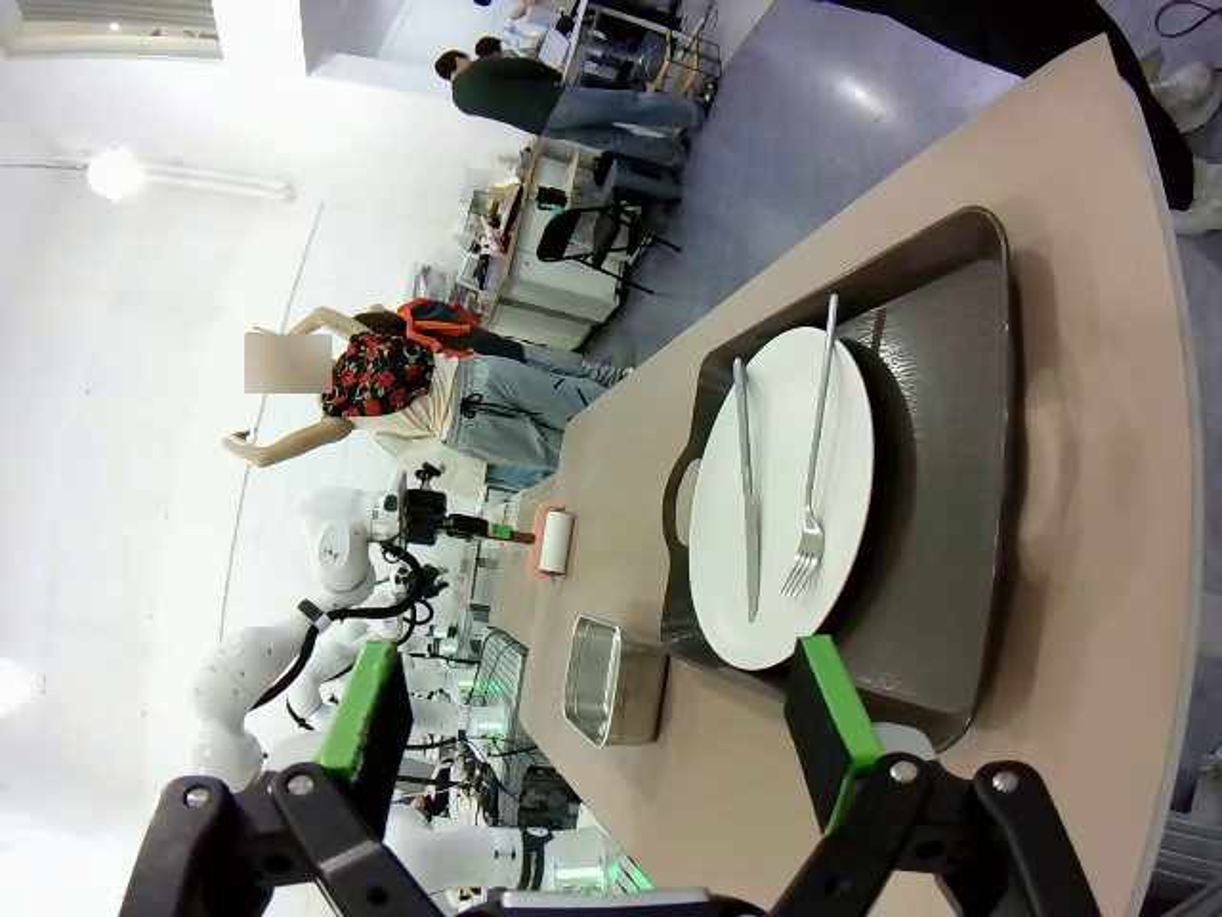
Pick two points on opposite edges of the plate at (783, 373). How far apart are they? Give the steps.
Physical size ≈ 25.4 cm
Edge pixels: (747, 669), (816, 328)
Size in the image = √((816 − 747)² + (669 − 328)²) = 348 px
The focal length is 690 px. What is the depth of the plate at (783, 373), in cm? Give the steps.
Depth = focal length × physical size / size in the image = 690 × 25.4 / 348 = 50.4 cm
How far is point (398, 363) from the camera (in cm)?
187.3
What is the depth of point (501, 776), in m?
2.06
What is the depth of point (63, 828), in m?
3.17
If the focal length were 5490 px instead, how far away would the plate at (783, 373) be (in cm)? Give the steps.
Depth = focal length × physical size / size in the image = 5490 × 25.4 / 348 = 400.7 cm
